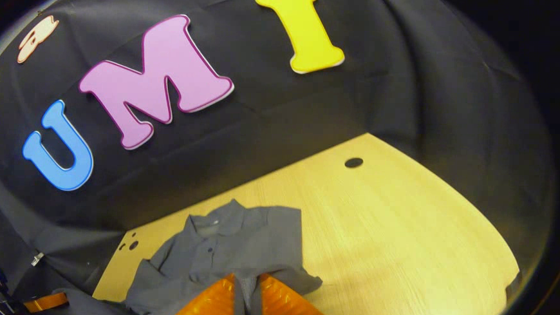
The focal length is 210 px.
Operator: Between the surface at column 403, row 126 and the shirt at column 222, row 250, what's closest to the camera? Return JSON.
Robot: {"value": "shirt at column 222, row 250"}
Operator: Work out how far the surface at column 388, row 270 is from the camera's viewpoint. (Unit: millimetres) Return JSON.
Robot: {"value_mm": 246}
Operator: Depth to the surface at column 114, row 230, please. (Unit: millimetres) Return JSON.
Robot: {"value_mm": 586}
